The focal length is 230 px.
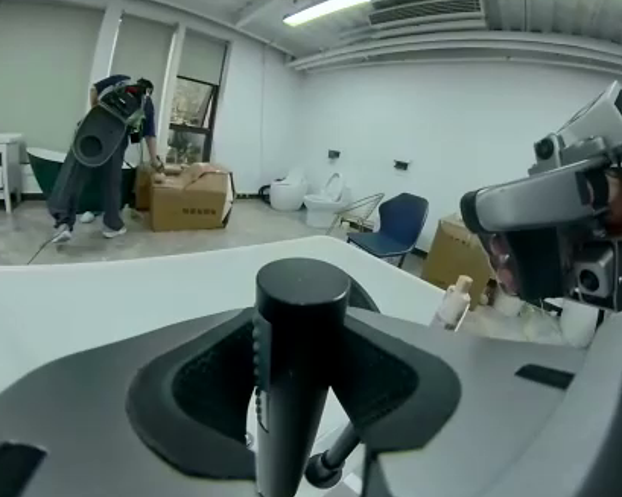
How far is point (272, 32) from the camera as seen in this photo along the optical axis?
2.393 metres

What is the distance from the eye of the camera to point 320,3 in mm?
1442

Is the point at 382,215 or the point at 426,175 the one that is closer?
the point at 382,215

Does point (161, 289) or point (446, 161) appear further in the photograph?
point (446, 161)

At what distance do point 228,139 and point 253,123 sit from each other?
0.486 metres

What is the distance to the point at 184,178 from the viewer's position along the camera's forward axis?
6.722 feet

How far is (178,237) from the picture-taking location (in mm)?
1908

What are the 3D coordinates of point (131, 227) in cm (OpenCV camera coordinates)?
(-169.9, -13.5, 181.1)

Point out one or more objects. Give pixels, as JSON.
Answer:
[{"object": "black cylindrical shower-head handle", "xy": [300, 368]}]

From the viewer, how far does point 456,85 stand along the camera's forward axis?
1990 mm

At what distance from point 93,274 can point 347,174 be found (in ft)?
10.619

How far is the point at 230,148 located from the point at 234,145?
0.089 metres

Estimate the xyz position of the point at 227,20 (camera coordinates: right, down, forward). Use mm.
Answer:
(-1061, -2961, 1947)

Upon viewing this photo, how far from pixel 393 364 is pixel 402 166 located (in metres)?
3.050

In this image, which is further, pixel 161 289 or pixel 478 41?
pixel 478 41

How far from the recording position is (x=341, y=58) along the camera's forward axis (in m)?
2.497

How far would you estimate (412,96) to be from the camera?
7.730 feet

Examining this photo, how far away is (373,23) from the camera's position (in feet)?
5.738
